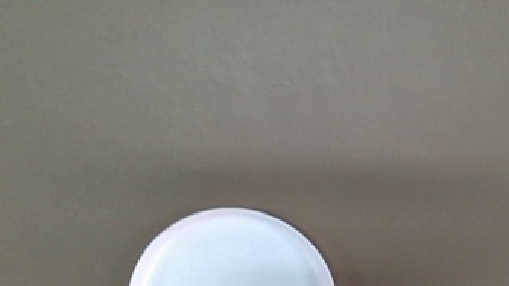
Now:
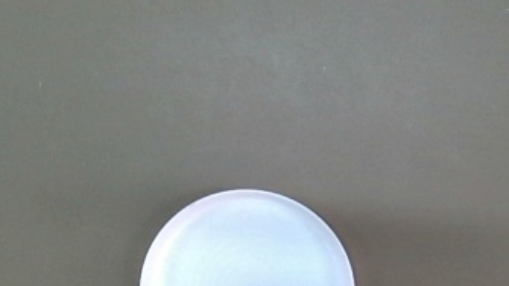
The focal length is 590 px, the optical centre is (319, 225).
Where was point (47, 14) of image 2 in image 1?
[8, 52]
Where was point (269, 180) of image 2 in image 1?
[244, 196]
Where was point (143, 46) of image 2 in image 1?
[106, 75]
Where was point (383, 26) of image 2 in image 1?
[342, 35]
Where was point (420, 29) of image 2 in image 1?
[378, 35]
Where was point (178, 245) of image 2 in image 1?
[161, 267]
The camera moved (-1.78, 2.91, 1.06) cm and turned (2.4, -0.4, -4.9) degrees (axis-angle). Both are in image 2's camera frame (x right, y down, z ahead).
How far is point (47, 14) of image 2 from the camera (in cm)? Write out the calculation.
Match in image 1: (8, 52)
Lens distortion: small
With the camera's turn undone = (8, 52) rotated by (-2.4, 0.4, 4.9) degrees = (32, 54)
Parallax in y = 54 − 14 = 40 px
Pixels from centre = 54 − 225 = -171 px
Depth = (focal length × move down − pixels from centre × move ahead) / parallax = (590 × 2.91 − (-171) × 1.06) / 40 = (1716.9 − (-181.26)) / 40 = 1898.16 / 40 = 47.5 cm
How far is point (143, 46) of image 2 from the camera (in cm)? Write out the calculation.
Match in image 1: (106, 75)
Lens distortion: small
With the camera's turn undone = (106, 75) rotated by (-2.4, 0.4, 4.9) degrees = (125, 84)
Parallax in y = 84 − 46 = 38 px
Pixels from centre = 84 − 225 = -141 px
Depth = (focal length × move down − pixels from centre × move ahead) / parallax = (590 × 2.91 − (-141) × 1.06) / 38 = (1716.9 − (-149.46)) / 38 = 1866.36 / 38 = 49.1 cm
